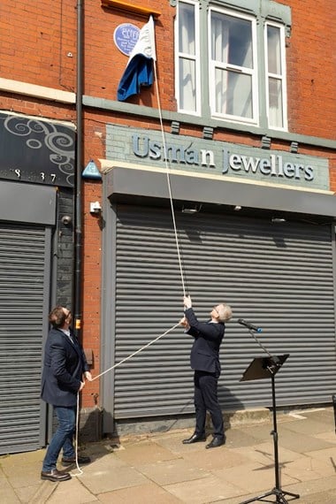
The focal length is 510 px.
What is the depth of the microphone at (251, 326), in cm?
516.6
